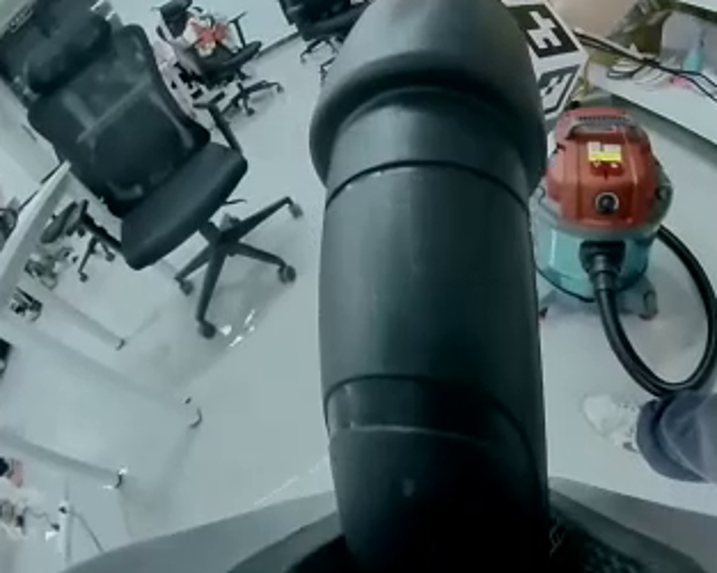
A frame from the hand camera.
- the vacuum cleaner distance from lens: 1.6 feet
